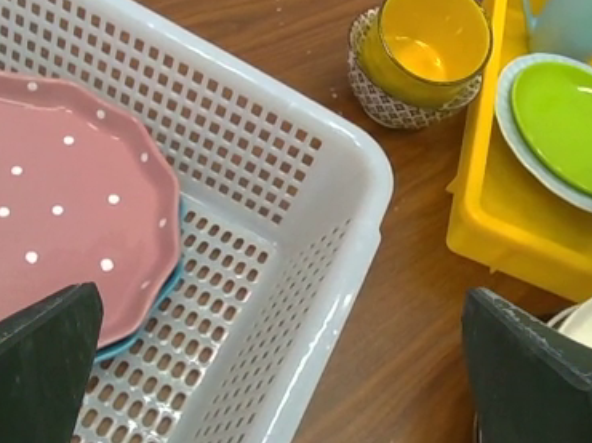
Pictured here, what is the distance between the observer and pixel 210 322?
396 mm

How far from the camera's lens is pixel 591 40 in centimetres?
58.7

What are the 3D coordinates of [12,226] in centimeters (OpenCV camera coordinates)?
(-16.3, 0.3, 36.2)

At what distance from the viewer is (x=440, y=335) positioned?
17.29 inches

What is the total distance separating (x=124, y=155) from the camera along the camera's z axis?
1.327 ft

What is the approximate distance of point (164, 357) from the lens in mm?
380

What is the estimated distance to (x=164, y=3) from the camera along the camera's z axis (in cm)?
53.3

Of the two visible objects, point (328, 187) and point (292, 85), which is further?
point (292, 85)

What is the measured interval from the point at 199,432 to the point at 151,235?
0.389 feet

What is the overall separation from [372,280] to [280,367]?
167mm

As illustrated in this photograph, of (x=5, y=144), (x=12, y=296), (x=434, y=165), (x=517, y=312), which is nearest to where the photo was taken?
(x=517, y=312)

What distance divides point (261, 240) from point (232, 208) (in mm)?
30

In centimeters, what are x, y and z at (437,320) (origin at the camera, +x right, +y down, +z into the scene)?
(10.1, 7.1, 44.5)

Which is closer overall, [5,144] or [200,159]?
[5,144]

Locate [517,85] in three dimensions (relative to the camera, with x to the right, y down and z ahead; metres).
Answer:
(0.193, -0.118, 0.533)

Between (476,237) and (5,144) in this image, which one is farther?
(476,237)

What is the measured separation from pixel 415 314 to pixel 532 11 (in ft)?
1.191

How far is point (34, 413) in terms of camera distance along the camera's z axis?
0.377 ft

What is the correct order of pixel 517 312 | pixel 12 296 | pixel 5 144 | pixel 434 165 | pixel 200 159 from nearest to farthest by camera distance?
pixel 517 312 < pixel 12 296 < pixel 5 144 < pixel 200 159 < pixel 434 165

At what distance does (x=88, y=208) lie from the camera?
381mm

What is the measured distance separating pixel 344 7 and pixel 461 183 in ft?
0.782

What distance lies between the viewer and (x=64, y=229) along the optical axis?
37.0 centimetres

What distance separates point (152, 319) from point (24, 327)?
0.280 metres
